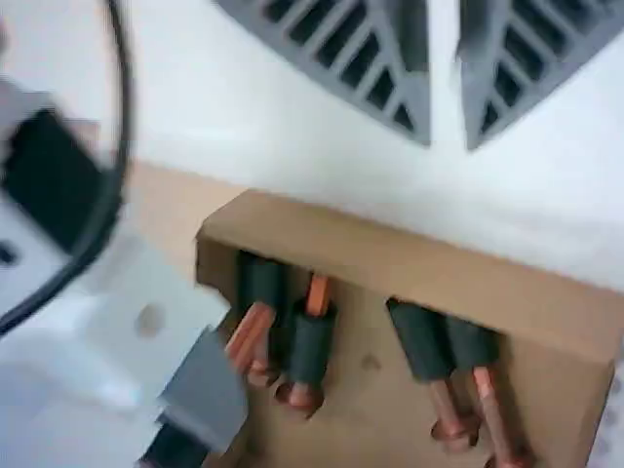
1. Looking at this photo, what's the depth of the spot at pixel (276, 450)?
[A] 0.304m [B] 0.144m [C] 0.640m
[A] 0.304m
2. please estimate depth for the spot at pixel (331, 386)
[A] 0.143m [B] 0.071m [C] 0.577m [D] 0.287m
[D] 0.287m
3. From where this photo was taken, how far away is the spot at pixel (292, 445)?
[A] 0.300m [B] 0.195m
[A] 0.300m
